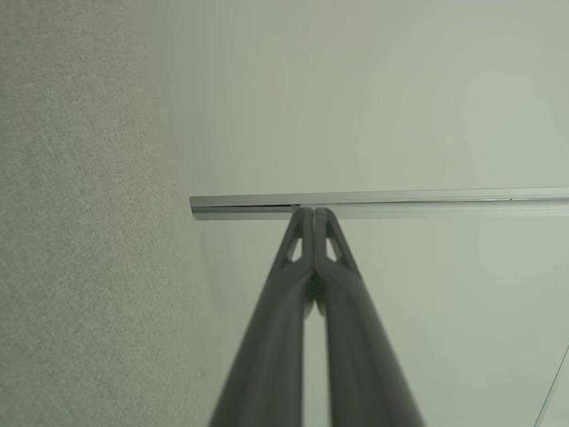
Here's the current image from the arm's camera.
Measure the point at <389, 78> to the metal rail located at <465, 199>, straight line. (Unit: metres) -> 0.314m
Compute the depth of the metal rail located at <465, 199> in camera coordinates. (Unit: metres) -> 0.698m
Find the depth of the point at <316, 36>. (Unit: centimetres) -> 59.7cm
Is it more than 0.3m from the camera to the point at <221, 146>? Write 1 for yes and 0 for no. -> 1
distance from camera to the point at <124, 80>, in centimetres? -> 28.5cm
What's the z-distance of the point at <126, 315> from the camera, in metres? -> 0.272m
